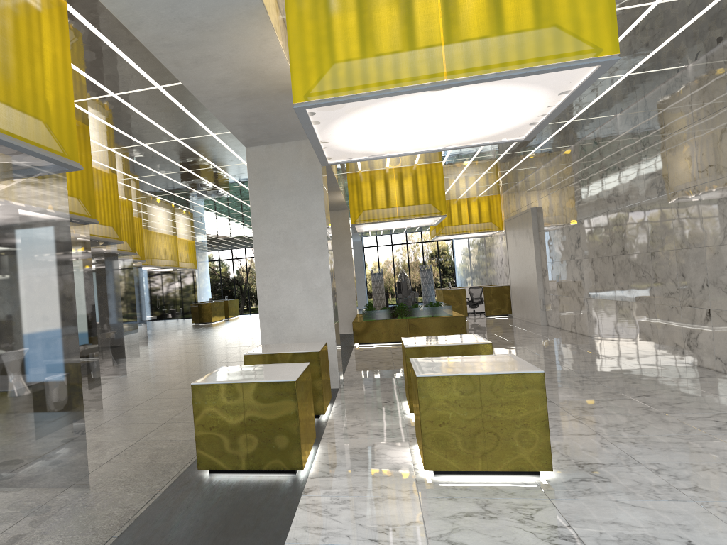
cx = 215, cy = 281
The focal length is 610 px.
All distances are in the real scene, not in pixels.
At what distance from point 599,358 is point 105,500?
12762 millimetres

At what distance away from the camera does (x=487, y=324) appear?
2549cm

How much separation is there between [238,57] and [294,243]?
5581mm

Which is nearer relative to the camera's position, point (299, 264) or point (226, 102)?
point (226, 102)

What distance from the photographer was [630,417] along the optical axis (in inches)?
341

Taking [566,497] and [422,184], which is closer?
[566,497]

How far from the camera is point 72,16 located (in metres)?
7.77

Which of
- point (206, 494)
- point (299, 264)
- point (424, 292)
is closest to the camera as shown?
point (206, 494)

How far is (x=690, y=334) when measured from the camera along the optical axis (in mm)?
12487

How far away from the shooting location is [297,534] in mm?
5483

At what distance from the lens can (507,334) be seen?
68.8 ft

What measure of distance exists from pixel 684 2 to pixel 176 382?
484 inches

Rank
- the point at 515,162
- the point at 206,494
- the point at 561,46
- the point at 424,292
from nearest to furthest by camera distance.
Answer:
1. the point at 561,46
2. the point at 206,494
3. the point at 515,162
4. the point at 424,292

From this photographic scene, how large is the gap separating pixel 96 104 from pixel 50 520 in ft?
25.2

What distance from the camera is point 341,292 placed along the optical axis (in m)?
26.4

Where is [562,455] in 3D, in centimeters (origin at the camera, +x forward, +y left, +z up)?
(718, -410, -206)

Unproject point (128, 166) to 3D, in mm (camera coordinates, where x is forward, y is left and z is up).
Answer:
(16837, 2437, 3206)

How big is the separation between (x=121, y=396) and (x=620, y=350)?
12.5 metres

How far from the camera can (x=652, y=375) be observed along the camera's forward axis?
11.7 m

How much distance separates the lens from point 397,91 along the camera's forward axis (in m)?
6.16

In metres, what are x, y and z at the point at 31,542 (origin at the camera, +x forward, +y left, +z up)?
(5.75, 1.76, -2.47)

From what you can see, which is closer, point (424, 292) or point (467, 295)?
point (424, 292)

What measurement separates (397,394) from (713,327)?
617 cm
